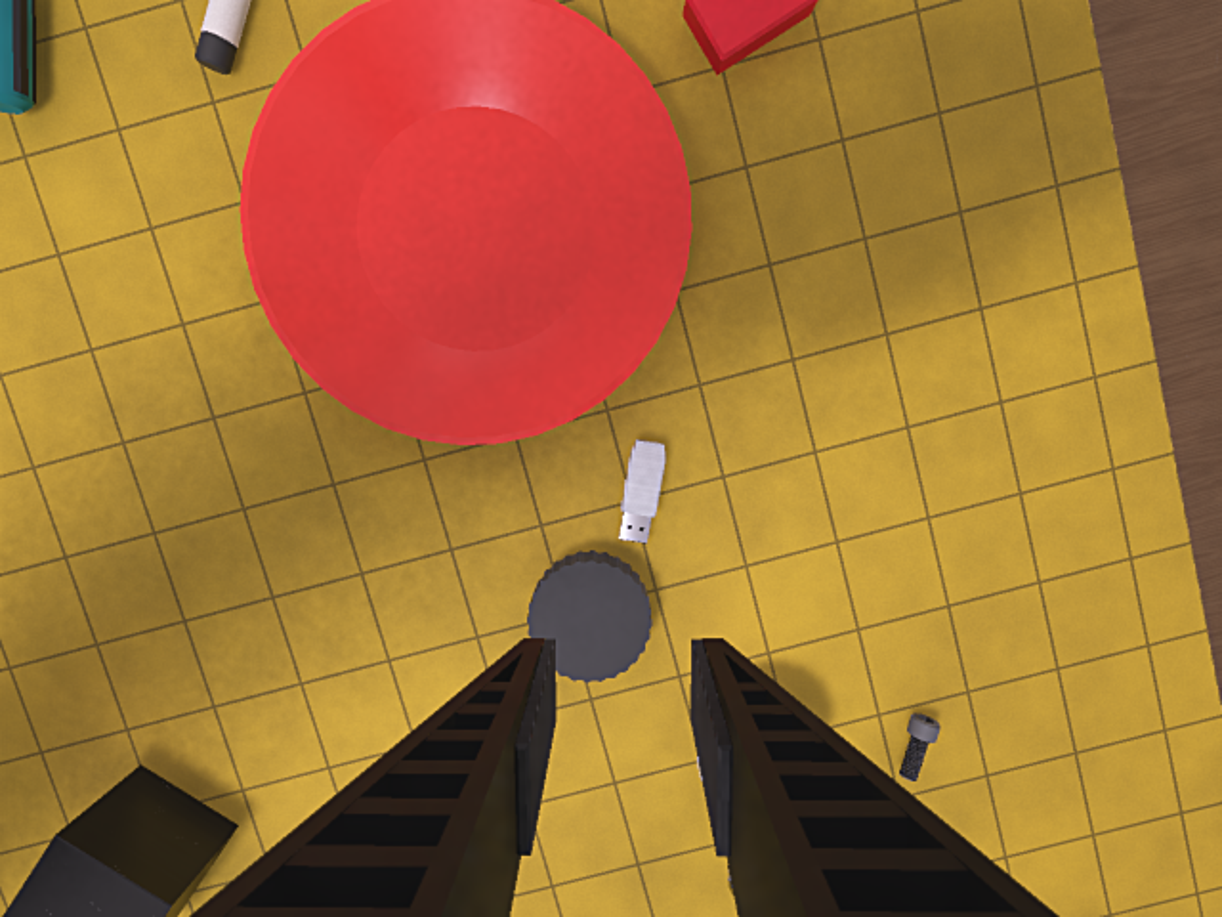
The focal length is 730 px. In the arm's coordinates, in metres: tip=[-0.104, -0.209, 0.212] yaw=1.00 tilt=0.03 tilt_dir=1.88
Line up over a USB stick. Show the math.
USB stick: at (642, 490)
Where the gripper would land: (615, 498)
Error right in the image: about 0.011 m
Error up in the image: about 0.006 m
Image right, in the arm's axes = (cos(yaw), sin(yaw)) = (cos(1.00), sin(1.00)) = (0.540, 0.841)
Image up, in the arm's axes = (-sin(yaw), cos(yaw)) = (-0.841, 0.540)
Move = error right * image right + error up * image up = 0.011 * (0.540, 0.841) + 0.006 * (-0.841, 0.540) = (0.001, 0.012) m
New position = tip + move = (-0.104, -0.209) + (0.001, 0.012) = (-0.103, -0.197) m
Length of the move = sqrt(0.001^2 + 0.012^2) = 0.012 m
Lined up to begin with (within 0.02 m)? 0.012 < 0.02, so yes
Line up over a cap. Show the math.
Cap: at (590, 616)
Where the gripper would land: (615, 498)
Error right in the image: about -0.010 m
Error up in the image: about -0.046 m
Image right, in the arm's axes = (cos(yaw), sin(yaw)) = (cos(1.00), sin(1.00)) = (0.540, 0.841)
Image up, in the arm's axes = (-sin(yaw), cos(yaw)) = (-0.841, 0.540)
Move = error right * image right + error up * image up = -0.010 * (0.540, 0.841) + (-0.046) * (-0.841, 0.540) = (0.033, -0.033) m
New position = tip + move = (-0.104, -0.209) + (0.033, -0.033) = (-0.071, -0.242) m
Length of the move = sqrt(0.033^2 + (-0.033)^2) = 0.047 m
Lined up to begin with (within 0.02 m)? 0.047 >= 0.02, so no
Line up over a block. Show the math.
Block: at (739, 25)
Where the gripper would land: (615, 498)
Error right in the image: about 0.048 m
Error up in the image: about 0.186 m
Image right, in the arm's axes = (cos(yaw), sin(yaw)) = (cos(1.00), sin(1.00)) = (0.540, 0.841)
Image up, in the arm's axes = (-sin(yaw), cos(yaw)) = (-0.841, 0.540)
Move = error right * image right + error up * image up = 0.048 * (0.540, 0.841) + 0.186 * (-0.841, 0.540) = (-0.131, 0.141) m
New position = tip + move = (-0.104, -0.209) + (-0.131, 0.141) = (-0.235, -0.068) m
Length of the move = sqrt((-0.131)^2 + 0.141^2) = 0.192 m
Lined up to begin with (within 0.02 m)? 0.192 >= 0.02, so no
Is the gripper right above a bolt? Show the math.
Bolt: at (919, 744)
Where the gripper would land: (615, 498)
Error right in the image: about 0.131 m
Error up in the image: about -0.106 m
Image right, in the arm's axes = (cos(yaw), sin(yaw)) = (cos(1.00), sin(1.00)) = (0.540, 0.841)
Image up, in the arm's axes = (-sin(yaw), cos(yaw)) = (-0.841, 0.540)
Move = error right * image right + error up * image up = 0.131 * (0.540, 0.841) + (-0.106) * (-0.841, 0.540) = (0.160, 0.053) m
New position = tip + move = (-0.104, -0.209) + (0.160, 0.053) = (0.056, -0.156) m
Length of the move = sqrt(0.160^2 + 0.053^2) = 0.169 m
Lined up (within 0.02 m)? 0.169 >= 0.02, so no
